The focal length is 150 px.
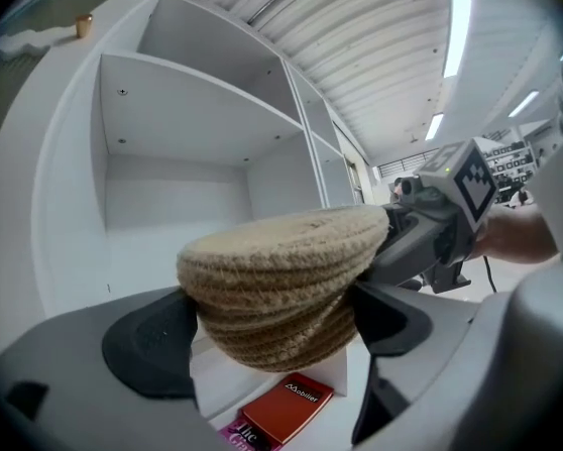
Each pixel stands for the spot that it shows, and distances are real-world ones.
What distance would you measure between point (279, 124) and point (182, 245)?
1.169 feet

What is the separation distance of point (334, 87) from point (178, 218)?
2.269m

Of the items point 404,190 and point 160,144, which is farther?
point 160,144

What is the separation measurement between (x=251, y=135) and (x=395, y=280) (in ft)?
1.188

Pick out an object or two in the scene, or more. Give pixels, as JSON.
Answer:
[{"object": "basket", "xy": [283, 285]}, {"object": "magenta book", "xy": [245, 437]}]

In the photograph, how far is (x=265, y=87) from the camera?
37.8 cm

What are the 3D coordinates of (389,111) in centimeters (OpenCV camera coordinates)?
(192.3, -198.0, 191.9)

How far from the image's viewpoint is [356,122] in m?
2.276

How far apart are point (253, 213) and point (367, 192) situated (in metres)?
3.889

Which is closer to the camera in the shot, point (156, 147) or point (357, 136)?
point (156, 147)

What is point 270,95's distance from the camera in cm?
37.1

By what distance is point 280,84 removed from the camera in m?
0.342

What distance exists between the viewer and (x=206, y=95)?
170 mm

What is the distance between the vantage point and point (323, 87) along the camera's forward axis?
1443 millimetres

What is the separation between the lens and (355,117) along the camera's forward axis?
2126 millimetres

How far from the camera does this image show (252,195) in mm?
477

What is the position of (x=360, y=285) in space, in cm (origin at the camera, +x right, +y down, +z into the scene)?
(4.7, 3.6, 8.2)

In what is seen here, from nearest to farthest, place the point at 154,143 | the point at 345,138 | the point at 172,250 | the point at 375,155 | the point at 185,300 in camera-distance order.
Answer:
the point at 185,300 < the point at 154,143 < the point at 172,250 < the point at 345,138 < the point at 375,155
